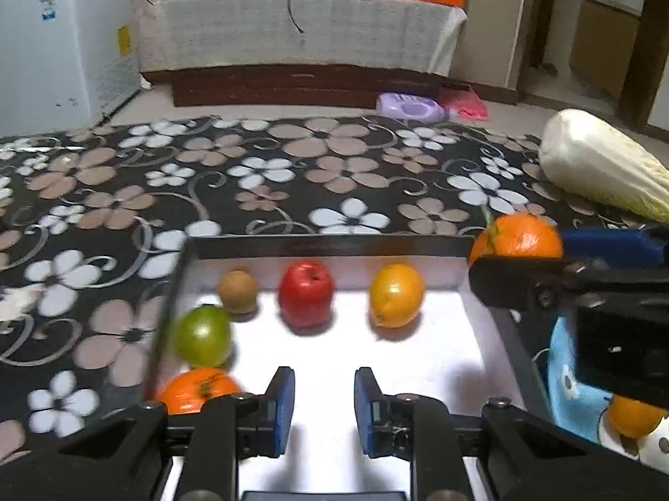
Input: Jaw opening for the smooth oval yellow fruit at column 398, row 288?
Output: Approx. 1.2 in
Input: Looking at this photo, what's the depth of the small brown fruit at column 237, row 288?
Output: Approx. 9.2 in
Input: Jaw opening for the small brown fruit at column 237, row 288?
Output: Approx. 0.9 in
